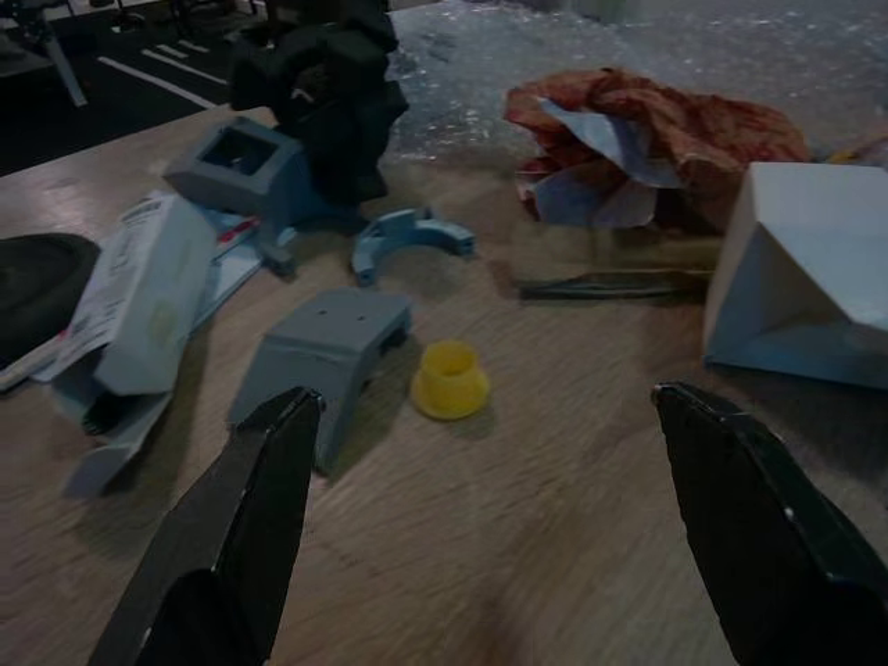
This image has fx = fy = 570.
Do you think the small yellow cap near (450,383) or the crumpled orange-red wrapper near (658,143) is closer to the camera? the small yellow cap
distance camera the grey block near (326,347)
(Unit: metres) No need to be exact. approx. 0.21 metres
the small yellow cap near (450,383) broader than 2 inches no
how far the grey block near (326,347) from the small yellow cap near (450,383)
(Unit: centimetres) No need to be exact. approx. 5 centimetres
